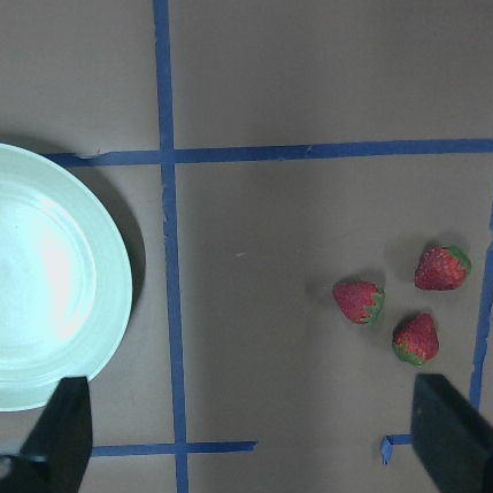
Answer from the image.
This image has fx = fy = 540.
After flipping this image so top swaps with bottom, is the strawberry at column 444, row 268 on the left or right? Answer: right
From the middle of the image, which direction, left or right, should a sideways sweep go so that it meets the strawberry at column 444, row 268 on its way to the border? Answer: right
